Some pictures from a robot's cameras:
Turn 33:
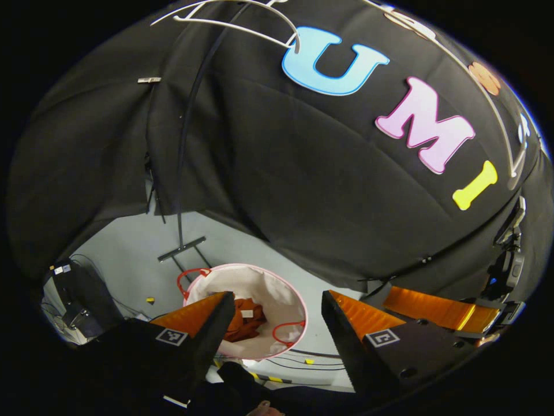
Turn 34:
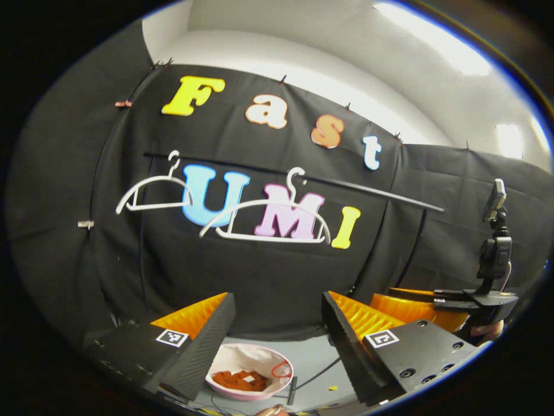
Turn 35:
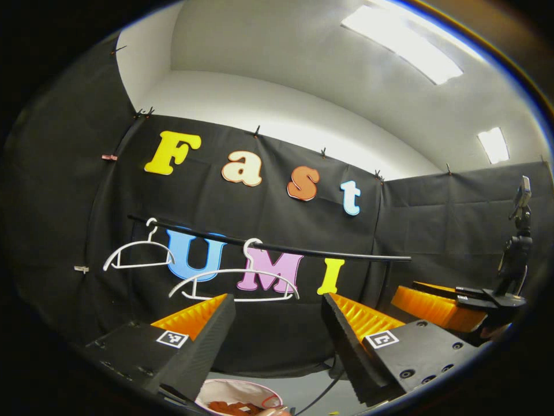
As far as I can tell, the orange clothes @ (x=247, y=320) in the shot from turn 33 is 25.3 inches from the camera.
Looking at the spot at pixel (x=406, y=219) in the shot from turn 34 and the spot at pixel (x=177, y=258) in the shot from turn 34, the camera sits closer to the spot at pixel (x=177, y=258) in the shot from turn 34.
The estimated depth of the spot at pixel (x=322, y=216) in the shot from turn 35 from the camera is 42.7 inches.
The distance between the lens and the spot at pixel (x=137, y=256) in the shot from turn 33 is 30.0 inches.
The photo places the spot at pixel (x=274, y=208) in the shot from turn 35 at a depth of 40.4 inches.
